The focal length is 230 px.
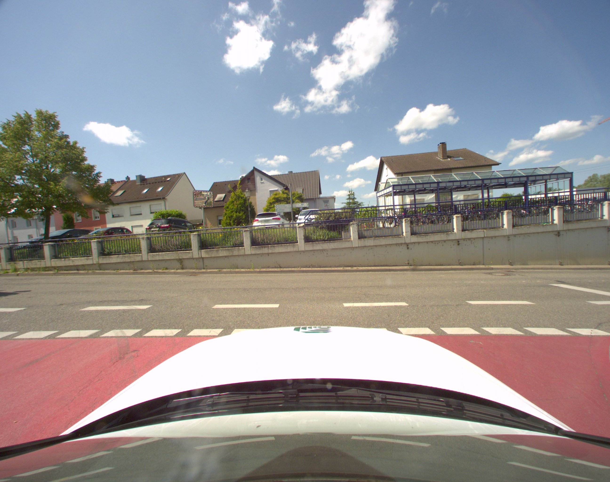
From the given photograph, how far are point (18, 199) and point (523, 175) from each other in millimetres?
30853

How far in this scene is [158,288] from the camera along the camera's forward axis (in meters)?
7.48

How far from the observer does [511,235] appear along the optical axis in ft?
37.1

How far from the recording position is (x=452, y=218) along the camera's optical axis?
11.2 m

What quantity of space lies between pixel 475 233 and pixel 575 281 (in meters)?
3.75

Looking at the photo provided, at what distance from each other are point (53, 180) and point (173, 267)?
9.89 meters

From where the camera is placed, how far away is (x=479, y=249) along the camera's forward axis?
11.3m

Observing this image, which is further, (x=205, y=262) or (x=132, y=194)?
(x=132, y=194)

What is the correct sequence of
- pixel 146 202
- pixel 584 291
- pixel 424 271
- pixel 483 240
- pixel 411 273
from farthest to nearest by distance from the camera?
1. pixel 146 202
2. pixel 483 240
3. pixel 424 271
4. pixel 411 273
5. pixel 584 291

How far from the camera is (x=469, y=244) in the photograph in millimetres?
11229

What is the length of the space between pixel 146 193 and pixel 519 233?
1748 inches

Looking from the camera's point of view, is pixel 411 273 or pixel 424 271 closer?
pixel 411 273

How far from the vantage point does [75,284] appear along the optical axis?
860 cm

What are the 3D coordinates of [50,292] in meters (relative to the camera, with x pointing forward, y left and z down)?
(7.17, 8.12, 1.65)

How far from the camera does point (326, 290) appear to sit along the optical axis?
6.81 metres

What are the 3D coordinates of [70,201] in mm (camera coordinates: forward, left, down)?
(15236, 15921, -2499)

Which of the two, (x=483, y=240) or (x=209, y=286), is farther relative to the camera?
(x=483, y=240)

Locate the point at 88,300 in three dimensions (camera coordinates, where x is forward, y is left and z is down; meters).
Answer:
(6.08, 5.88, 1.61)

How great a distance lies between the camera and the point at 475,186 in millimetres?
15154

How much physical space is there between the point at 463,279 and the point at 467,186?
11123mm

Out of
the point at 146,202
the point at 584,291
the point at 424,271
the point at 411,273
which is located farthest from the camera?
the point at 146,202

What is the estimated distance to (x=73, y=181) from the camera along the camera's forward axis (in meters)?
14.9

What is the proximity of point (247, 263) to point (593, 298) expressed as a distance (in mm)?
11487
